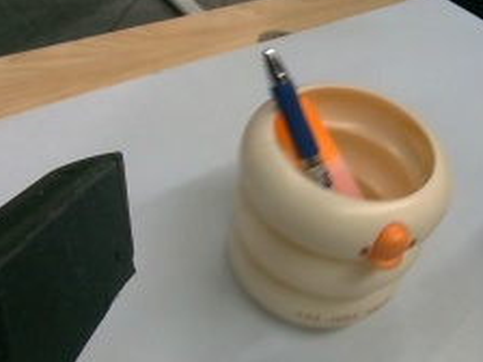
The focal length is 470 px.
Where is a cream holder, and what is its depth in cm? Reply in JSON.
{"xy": [318, 263], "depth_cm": 21.1}
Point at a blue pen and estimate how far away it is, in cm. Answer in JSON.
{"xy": [283, 89], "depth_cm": 21.5}
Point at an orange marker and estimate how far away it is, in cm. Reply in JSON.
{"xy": [339, 175], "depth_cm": 23.9}
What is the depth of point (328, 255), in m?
0.202
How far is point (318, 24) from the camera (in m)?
0.533
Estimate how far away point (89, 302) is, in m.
0.076
